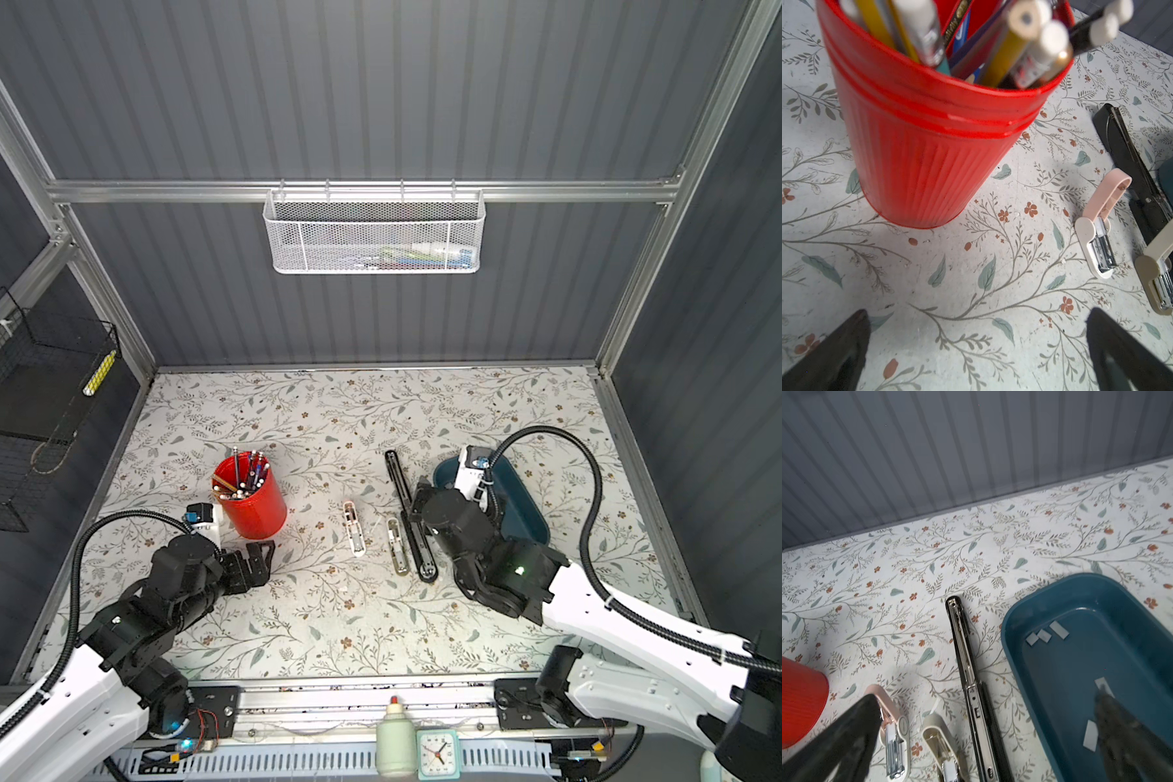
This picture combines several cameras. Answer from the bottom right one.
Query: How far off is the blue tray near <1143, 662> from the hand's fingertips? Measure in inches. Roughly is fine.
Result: 10 inches
